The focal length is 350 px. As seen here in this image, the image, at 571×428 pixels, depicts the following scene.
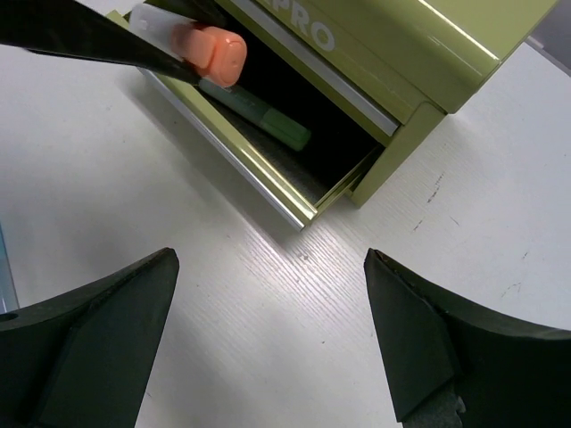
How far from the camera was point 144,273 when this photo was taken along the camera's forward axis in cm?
11.6

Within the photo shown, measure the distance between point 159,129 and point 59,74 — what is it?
125mm

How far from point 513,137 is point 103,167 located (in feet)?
1.388

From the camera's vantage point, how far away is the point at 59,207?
0.326 m

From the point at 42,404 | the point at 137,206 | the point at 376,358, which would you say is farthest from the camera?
the point at 137,206

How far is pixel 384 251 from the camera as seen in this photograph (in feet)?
1.091

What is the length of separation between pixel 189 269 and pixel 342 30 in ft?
0.758

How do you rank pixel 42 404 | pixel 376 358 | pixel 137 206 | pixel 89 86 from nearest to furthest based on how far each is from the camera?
pixel 42 404 → pixel 376 358 → pixel 137 206 → pixel 89 86

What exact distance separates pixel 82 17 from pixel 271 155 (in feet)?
0.708

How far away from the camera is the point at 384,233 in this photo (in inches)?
13.26

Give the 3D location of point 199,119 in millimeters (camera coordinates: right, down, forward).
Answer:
(-67, -78, 272)

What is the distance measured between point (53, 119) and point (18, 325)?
1.160 ft

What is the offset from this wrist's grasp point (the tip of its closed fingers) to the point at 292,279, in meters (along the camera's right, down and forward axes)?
(0.012, 0.039, 0.172)

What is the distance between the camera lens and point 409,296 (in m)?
0.100

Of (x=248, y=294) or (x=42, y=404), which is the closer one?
(x=42, y=404)

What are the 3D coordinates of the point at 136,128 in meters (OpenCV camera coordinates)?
(-0.151, -0.091, 0.350)

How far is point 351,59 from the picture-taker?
19.5 centimetres

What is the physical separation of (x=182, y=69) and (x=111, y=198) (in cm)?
21.3

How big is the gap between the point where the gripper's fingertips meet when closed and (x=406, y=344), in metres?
0.066

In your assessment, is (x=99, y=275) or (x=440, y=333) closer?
(x=440, y=333)

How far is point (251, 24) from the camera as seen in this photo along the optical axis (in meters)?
0.268

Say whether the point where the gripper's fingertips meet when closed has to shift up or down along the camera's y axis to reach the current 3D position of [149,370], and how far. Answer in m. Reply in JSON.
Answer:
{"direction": "down", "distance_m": 0.037}

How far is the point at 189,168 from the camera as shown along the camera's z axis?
0.342 meters

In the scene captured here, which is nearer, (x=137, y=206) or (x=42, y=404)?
(x=42, y=404)

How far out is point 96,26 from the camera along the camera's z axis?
120mm

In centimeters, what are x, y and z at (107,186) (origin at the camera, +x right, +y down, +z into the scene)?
(-17.1, -3.1, 33.4)

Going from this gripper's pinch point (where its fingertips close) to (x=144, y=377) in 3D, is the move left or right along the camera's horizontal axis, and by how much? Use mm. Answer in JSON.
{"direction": "left", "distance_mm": 41}
